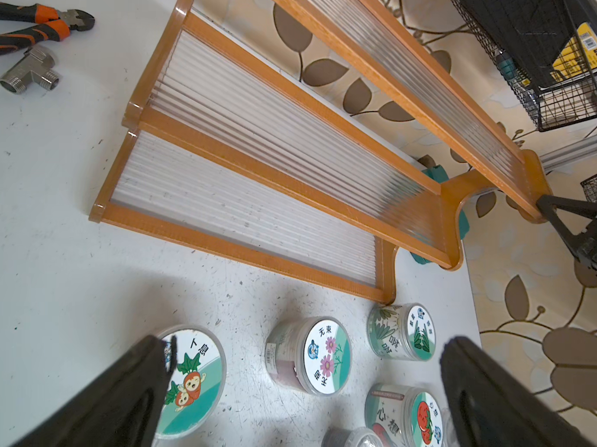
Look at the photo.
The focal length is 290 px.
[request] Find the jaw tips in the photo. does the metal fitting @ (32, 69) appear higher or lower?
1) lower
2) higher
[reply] 2) higher
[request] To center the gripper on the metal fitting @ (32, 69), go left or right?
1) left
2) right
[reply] 1) left
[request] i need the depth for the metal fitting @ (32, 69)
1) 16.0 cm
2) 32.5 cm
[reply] 2) 32.5 cm
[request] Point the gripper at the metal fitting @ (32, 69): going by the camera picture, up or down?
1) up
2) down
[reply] 1) up
